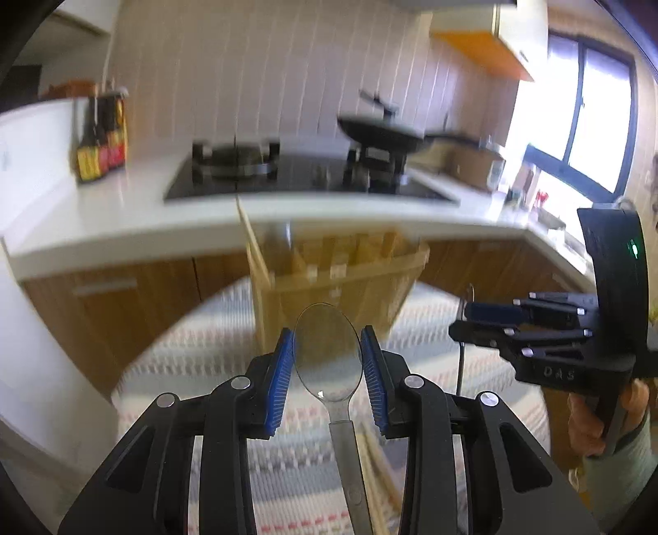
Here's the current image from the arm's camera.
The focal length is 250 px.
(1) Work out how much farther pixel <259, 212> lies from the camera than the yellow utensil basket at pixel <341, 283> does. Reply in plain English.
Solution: Roughly 0.140m farther from the camera.
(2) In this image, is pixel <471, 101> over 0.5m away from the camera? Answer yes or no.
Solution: Yes
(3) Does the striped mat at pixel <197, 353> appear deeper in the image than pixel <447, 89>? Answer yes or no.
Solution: No
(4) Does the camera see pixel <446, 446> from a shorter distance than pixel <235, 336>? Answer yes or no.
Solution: Yes
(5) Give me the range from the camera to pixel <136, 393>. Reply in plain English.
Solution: Around 0.211m.
